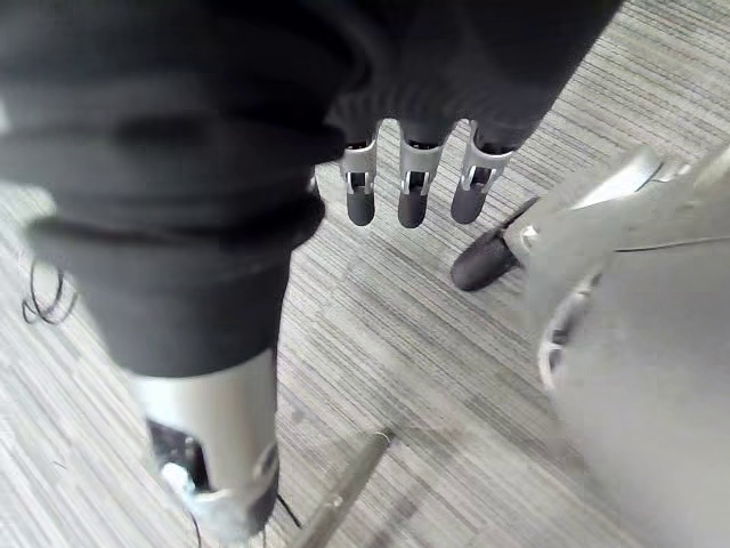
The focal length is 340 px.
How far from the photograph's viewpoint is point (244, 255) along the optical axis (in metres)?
0.058

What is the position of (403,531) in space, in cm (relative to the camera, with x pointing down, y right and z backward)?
(45.1, 8.8, -64.0)

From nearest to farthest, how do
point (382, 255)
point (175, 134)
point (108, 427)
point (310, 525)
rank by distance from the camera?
point (175, 134) → point (310, 525) → point (382, 255) → point (108, 427)

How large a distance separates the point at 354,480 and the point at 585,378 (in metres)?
0.423

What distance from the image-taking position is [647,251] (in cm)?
13.7

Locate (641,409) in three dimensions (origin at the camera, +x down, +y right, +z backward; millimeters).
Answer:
(41, 96, -116)

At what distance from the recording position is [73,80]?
0.042 m

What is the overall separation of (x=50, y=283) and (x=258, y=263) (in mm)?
1257

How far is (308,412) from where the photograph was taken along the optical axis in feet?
2.272

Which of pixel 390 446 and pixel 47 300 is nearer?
pixel 390 446

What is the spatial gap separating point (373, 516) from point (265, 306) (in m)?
0.733

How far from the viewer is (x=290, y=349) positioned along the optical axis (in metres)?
0.693

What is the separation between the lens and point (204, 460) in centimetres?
7.8

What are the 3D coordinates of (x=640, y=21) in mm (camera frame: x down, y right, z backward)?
(-374, 401, -477)

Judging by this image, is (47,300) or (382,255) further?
(47,300)

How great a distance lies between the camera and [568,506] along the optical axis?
0.548 metres

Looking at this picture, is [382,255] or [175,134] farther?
[382,255]

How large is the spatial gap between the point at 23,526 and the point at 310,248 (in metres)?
1.469

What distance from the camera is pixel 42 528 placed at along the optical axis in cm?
109.9

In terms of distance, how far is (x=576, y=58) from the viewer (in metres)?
0.072

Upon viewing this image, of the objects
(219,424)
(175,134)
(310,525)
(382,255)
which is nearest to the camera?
(175,134)

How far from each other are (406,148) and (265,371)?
0.128 metres

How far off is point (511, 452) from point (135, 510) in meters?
0.975
